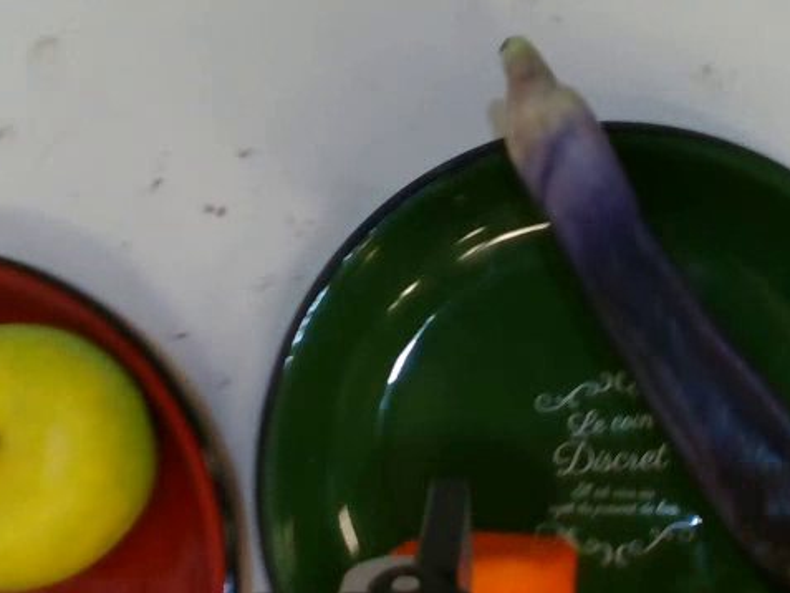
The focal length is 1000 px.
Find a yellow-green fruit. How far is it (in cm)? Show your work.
Location: (47, 454)
Edge pixels: (65, 330), (65, 578)
Apparent size = 578 − 330 = 248 px
Physical size ≈ 7.9 cm
Distance = focal length × physical size ÷ apparent size = 1000 × 7.9 ÷ 248 = 31.9 cm
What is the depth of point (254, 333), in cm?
36.8
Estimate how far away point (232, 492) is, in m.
0.357
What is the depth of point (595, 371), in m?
0.350
